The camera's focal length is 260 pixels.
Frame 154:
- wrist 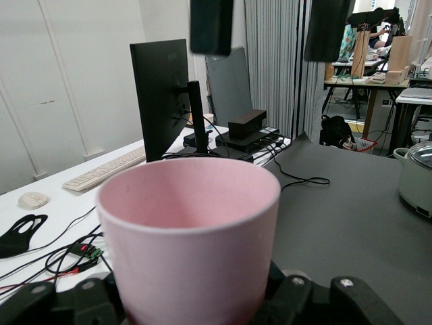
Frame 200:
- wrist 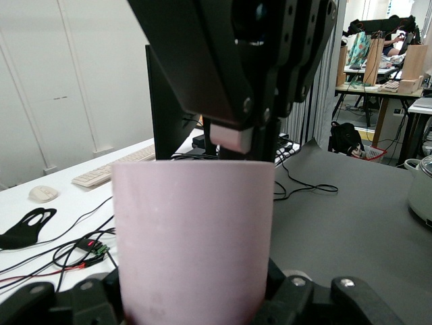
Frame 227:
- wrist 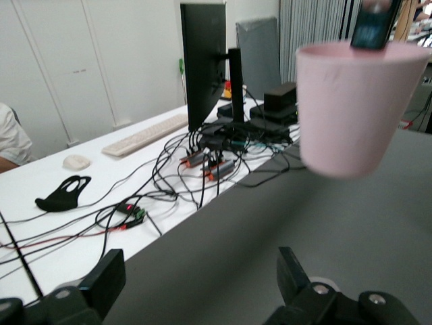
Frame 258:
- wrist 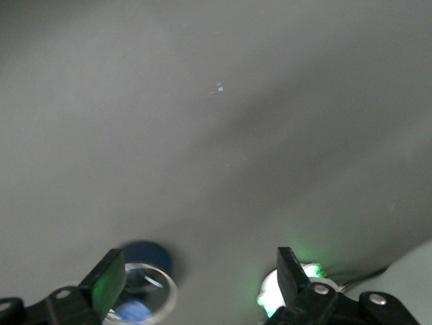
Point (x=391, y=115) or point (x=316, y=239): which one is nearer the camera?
Point (x=391, y=115)
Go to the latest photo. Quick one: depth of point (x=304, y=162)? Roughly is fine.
62 cm
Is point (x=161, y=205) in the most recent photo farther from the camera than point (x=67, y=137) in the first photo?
No
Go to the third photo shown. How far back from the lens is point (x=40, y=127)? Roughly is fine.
185 cm
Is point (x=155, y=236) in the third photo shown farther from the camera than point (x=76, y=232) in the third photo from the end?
No
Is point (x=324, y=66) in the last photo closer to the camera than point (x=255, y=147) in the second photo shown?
No
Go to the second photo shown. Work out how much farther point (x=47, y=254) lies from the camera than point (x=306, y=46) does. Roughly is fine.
50 cm
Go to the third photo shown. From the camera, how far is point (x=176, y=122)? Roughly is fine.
119 cm
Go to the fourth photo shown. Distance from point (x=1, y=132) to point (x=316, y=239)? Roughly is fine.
75 cm
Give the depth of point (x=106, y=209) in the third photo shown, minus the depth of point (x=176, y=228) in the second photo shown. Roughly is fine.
63 cm
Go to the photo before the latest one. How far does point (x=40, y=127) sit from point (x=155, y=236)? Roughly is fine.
173 cm
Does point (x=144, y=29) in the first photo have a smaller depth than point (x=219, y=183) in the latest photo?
No
